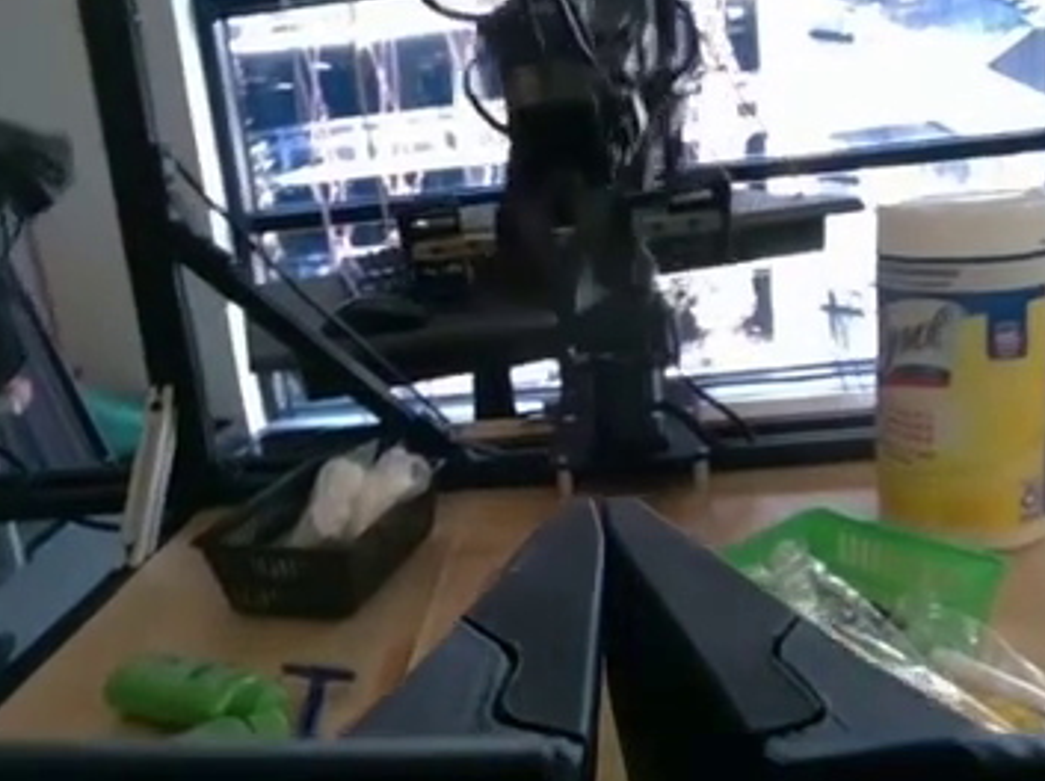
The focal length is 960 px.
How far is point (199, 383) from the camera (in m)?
0.785
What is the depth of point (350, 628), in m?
0.574
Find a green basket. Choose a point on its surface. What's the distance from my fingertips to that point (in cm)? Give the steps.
Where the fingertips would meet: pixel (612, 531), depth ≈ 10.9 cm
Green basket: pixel (898, 563), depth ≈ 49.2 cm
Ahead = object depth - fingertip depth = 49.2 - 10.9 = 38.3 cm
Right of the fingertips ≈ 18.4 cm
Down from the fingertips ≈ 8.2 cm
Total distance = √(ahead² + right² + down²) = √(38.3² + 18.4² + 8.2²) = 43.3 cm
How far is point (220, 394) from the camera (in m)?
0.824
